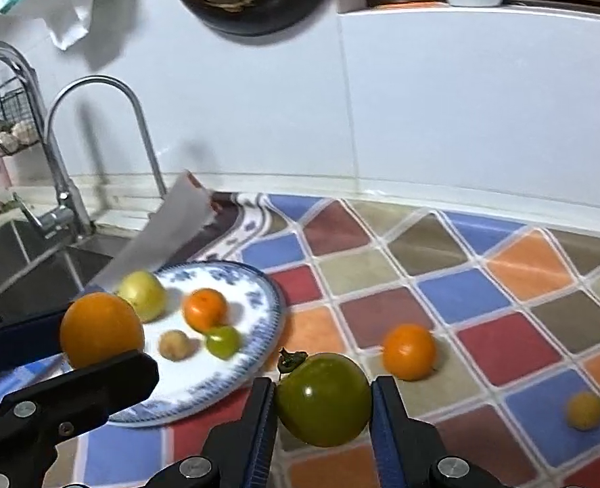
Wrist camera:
<question>please estimate depth for the spot at <592, 438></question>
<answer>7.9 inches</answer>
<question>please estimate depth for the spot at <310, 3></question>
<answer>14.7 inches</answer>
<question>please estimate depth for the spot at <122, 469></question>
<answer>9.7 inches</answer>
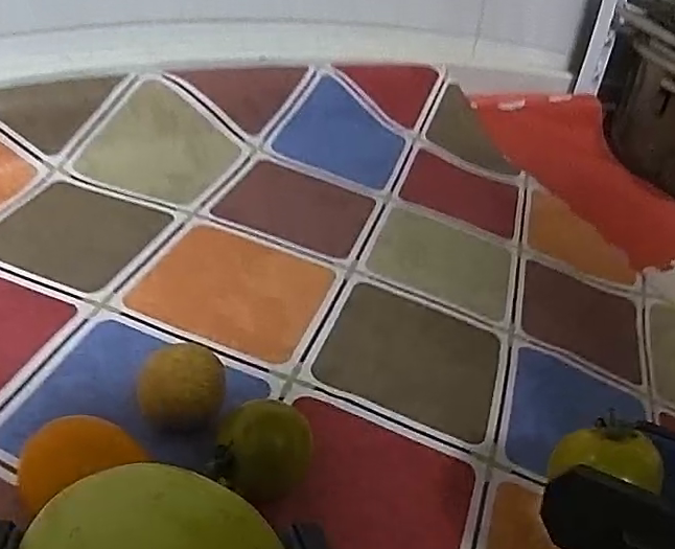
<question>please estimate depth for the spot at <494, 457></question>
<answer>8.5 inches</answer>
<question>please estimate depth for the spot at <308, 50></question>
<answer>15.2 inches</answer>
<question>please estimate depth for the spot at <59, 27></question>
<answer>11.8 inches</answer>
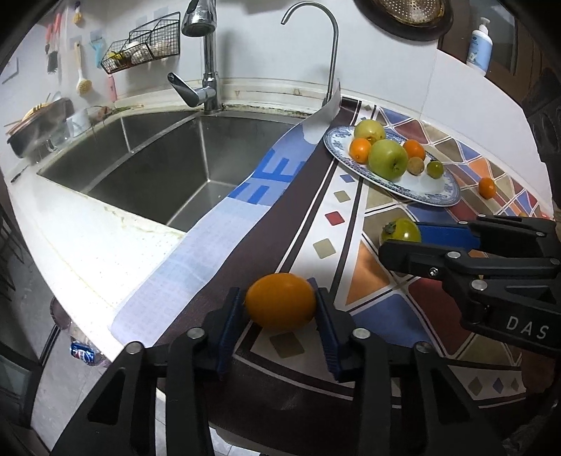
<question>please estimate depth for the spot at <164, 254></question>
<answer>5.9 inches</answer>
<question>please estimate depth for the spot at <338, 249></question>
<answer>6.2 inches</answer>
<question>please estimate depth for the spot at <275, 323></question>
<answer>4.0 inches</answer>
